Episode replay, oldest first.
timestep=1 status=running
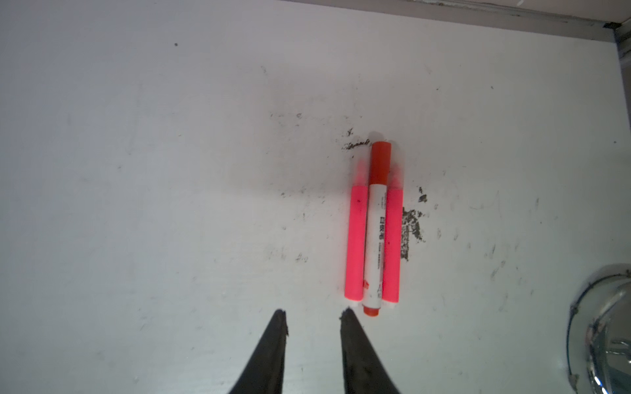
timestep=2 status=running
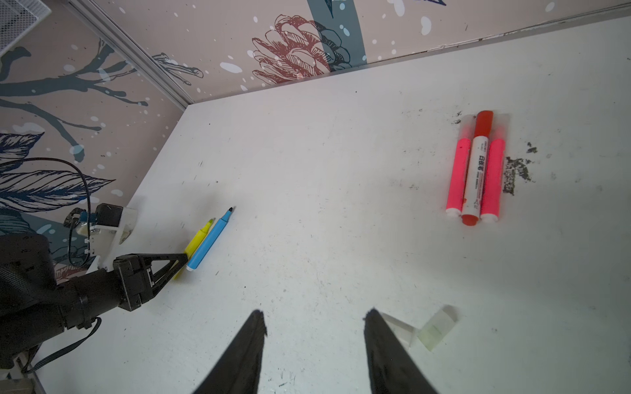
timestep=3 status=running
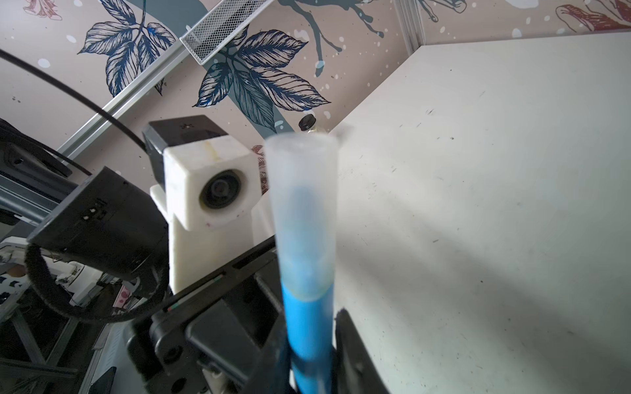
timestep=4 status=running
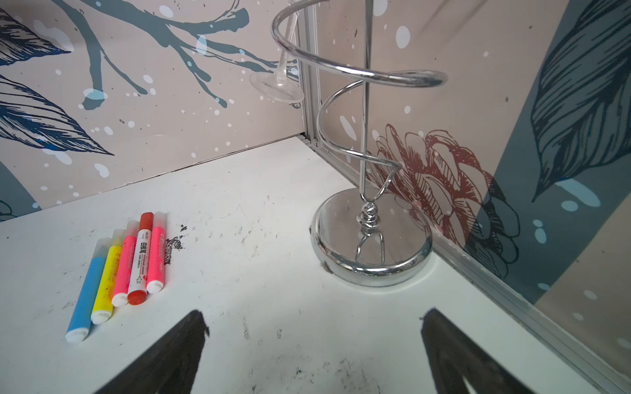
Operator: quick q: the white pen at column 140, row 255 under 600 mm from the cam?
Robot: Yes.
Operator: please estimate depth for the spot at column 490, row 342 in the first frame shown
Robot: 209 mm.
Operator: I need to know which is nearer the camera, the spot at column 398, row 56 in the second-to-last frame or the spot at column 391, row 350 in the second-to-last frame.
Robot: The spot at column 391, row 350 in the second-to-last frame.
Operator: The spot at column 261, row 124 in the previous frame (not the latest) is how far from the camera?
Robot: 637 mm.
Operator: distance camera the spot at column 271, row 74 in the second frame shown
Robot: 578 mm.
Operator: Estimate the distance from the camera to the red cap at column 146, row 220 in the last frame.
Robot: 321 mm.
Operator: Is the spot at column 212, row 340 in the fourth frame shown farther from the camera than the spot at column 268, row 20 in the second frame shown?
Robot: No.
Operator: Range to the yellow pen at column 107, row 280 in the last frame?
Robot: 250 mm.
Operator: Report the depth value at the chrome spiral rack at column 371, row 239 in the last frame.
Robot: 259 mm.
